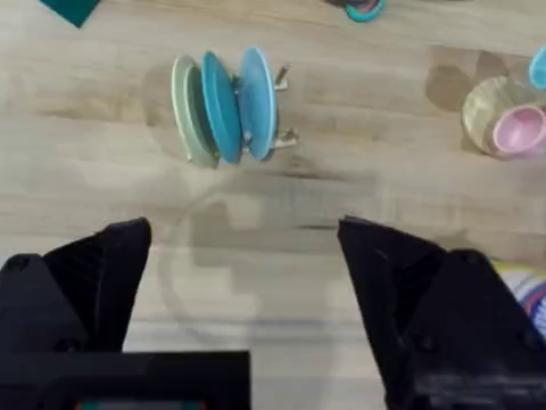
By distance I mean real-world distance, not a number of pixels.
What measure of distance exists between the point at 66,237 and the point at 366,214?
35.2cm

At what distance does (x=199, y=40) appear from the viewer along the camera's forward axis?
0.48m

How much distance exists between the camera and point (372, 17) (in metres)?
0.52

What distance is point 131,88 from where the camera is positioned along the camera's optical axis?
465 millimetres

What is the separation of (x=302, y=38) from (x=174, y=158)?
0.693 ft

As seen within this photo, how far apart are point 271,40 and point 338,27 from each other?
8.5 centimetres

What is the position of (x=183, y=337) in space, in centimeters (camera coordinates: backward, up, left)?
(-47.5, -15.3, 10.3)

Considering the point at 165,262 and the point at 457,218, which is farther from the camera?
the point at 457,218

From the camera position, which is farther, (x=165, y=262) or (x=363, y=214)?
(x=363, y=214)

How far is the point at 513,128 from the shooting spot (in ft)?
1.65

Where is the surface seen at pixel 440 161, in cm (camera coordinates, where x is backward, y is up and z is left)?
(-53.4, 5.5, -20.8)

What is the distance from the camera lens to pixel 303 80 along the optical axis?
1.649 feet

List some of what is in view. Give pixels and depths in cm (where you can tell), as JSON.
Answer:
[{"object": "turquoise-blue plate", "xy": [220, 105]}, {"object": "cream plate", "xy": [185, 108]}, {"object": "pale blue plate", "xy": [255, 101], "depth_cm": 36.2}]

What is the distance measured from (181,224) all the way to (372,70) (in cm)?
29.9

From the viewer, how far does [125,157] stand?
1.524 feet

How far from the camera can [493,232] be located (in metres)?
0.55

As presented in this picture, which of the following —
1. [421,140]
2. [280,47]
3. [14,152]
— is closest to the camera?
[14,152]

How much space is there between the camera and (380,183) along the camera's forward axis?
520mm
